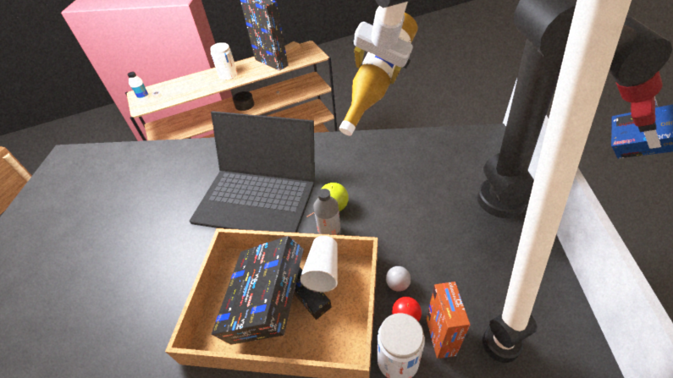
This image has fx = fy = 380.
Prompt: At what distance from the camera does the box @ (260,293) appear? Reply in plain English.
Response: Along the camera's viewing axis, the box @ (260,293) is 765 mm out.

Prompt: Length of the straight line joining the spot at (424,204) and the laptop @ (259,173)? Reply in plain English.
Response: A string stretched from the spot at (424,204) to the laptop @ (259,173) would measure 500 mm.

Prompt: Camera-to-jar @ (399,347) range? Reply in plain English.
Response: Along the camera's viewing axis, the jar @ (399,347) is 657 mm out.

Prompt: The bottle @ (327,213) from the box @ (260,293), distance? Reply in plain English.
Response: Measured point to point, the bottle @ (327,213) and the box @ (260,293) are 248 mm apart.

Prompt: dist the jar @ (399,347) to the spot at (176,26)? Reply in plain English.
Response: The actual distance between the jar @ (399,347) and the spot at (176,26) is close to 1785 mm.

